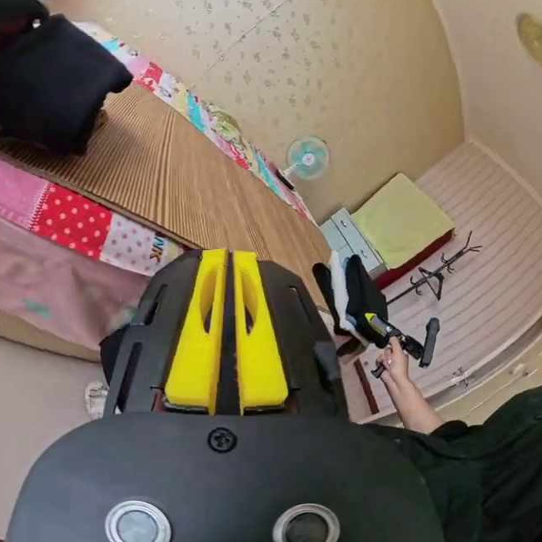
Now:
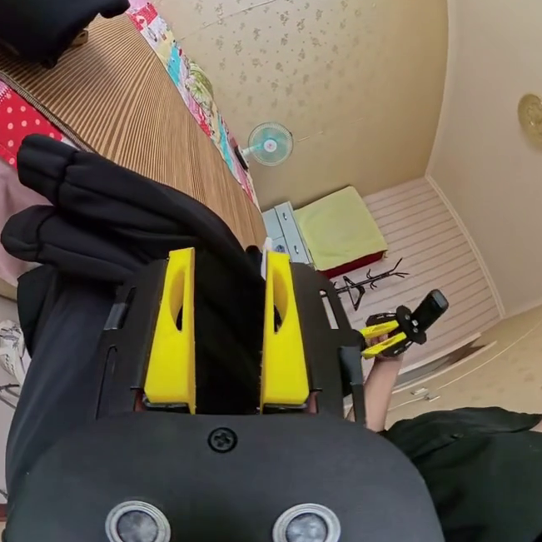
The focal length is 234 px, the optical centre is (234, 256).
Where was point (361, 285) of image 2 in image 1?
[439, 272]
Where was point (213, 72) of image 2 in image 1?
[232, 108]
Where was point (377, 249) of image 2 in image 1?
[444, 230]
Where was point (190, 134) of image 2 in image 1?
[229, 173]
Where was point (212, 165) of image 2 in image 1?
[259, 196]
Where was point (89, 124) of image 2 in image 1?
[134, 195]
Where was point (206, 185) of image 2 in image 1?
[257, 217]
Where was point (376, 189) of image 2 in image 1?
[425, 168]
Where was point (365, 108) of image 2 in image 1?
[385, 91]
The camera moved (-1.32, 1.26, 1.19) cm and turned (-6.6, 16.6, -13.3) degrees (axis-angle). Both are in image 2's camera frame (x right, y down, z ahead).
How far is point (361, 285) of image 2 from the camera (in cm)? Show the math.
In image 1: (439, 272)
Lens distortion: too large to triangulate
Depth ≈ 256.5 cm
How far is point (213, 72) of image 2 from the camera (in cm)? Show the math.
In image 1: (232, 108)
Lens distortion: too large to triangulate
Depth ≈ 150.3 cm
